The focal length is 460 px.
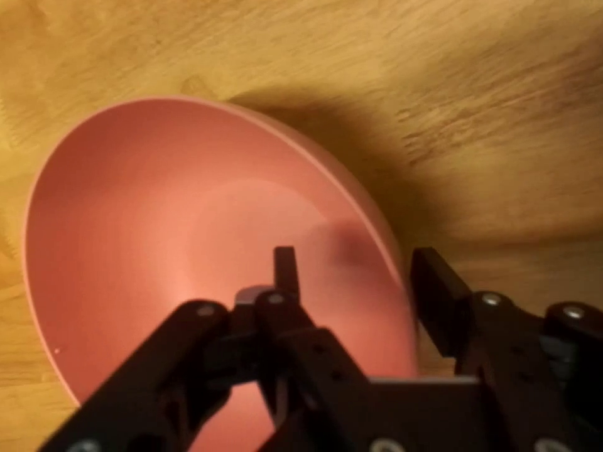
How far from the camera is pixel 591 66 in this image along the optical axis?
0.164 meters

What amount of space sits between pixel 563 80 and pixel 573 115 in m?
0.013

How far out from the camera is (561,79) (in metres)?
0.168

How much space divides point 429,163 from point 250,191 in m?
0.081

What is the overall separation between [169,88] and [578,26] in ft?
0.566

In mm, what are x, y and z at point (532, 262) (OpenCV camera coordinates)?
(91, 14, 189)

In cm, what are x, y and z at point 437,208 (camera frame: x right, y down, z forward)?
(5.6, -0.7, 19.7)

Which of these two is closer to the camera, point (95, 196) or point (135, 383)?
point (135, 383)

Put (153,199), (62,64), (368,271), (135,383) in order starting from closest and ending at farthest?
1. (135,383)
2. (368,271)
3. (153,199)
4. (62,64)

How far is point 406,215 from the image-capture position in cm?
20.3

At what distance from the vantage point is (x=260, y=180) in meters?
0.212

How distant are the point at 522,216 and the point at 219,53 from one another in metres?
0.148

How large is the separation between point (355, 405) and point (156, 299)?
7.46 inches

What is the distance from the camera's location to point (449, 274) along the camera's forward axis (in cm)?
14.6

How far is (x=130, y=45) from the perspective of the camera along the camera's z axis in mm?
230

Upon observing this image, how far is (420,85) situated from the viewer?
18.5 centimetres

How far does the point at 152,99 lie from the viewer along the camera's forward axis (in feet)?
0.522

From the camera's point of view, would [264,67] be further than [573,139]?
Yes

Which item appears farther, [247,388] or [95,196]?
[247,388]

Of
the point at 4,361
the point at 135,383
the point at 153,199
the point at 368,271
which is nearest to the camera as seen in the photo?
the point at 135,383

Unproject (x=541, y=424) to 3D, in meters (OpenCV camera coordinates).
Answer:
(0.038, 0.031, 0.076)

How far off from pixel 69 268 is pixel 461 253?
0.179 metres

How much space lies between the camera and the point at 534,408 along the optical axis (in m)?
0.080
